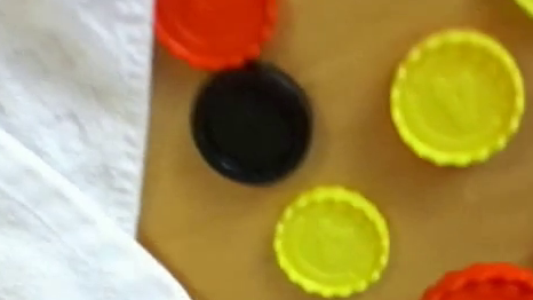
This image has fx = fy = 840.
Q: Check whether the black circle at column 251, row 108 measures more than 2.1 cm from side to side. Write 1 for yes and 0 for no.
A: 1
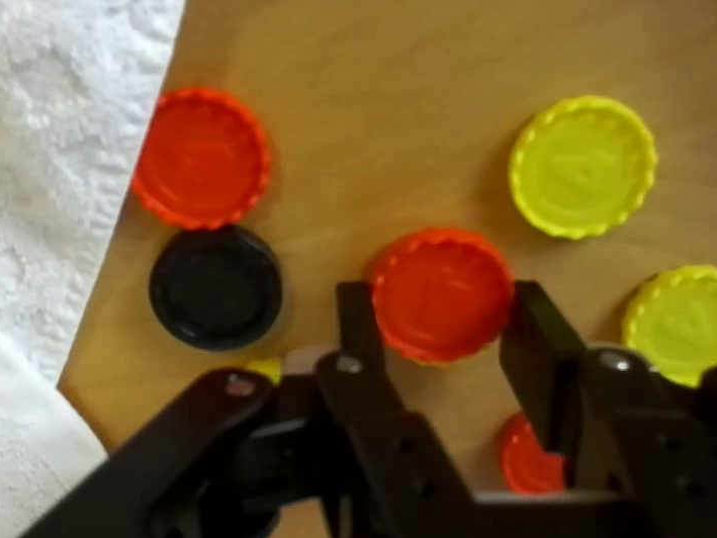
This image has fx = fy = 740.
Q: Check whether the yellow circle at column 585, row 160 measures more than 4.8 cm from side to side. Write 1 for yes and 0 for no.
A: 0
